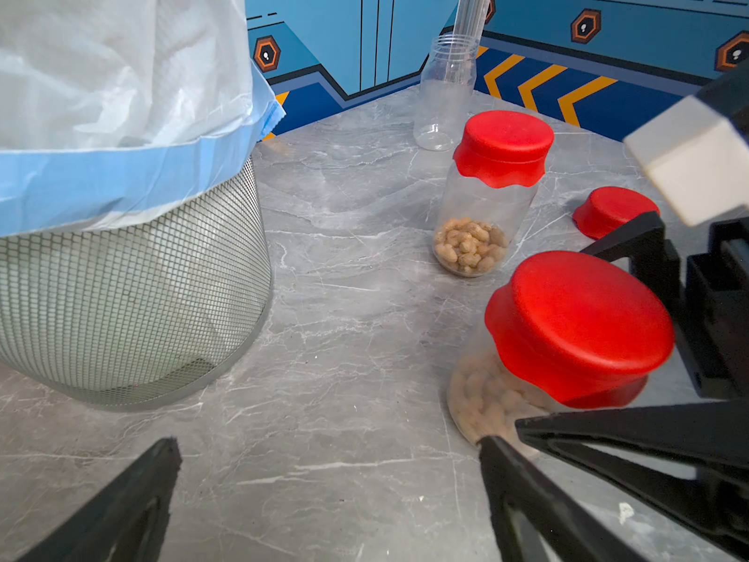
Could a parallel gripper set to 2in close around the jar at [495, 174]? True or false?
False
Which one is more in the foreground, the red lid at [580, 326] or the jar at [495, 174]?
The red lid, by the look of it.
